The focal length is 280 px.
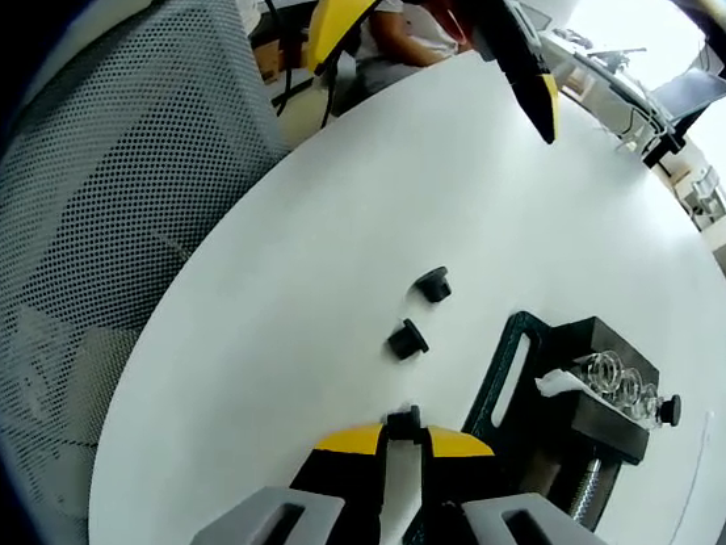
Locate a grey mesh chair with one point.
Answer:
(95, 197)

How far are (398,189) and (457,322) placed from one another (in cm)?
9.6

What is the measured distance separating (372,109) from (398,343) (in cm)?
20.7

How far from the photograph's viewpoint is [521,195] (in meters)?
0.20

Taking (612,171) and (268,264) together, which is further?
(612,171)

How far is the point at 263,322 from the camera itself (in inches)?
5.40

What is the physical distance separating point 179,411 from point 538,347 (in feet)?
0.68

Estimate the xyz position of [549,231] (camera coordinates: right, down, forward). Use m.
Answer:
(0.145, -0.035, 0.183)

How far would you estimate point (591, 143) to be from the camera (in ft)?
0.92

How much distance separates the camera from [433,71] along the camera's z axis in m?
0.28

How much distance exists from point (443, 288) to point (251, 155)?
0.17m

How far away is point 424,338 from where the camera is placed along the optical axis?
140mm

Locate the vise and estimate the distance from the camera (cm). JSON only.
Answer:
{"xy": [553, 395], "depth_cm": 10.2}

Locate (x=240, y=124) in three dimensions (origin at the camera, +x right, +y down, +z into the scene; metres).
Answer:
(-0.090, -0.106, 0.165)

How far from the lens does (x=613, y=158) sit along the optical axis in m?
0.28

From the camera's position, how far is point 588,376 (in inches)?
3.44

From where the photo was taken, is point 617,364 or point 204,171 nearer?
point 617,364

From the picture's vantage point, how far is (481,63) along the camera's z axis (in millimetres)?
338

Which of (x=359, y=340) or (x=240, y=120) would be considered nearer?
(x=359, y=340)
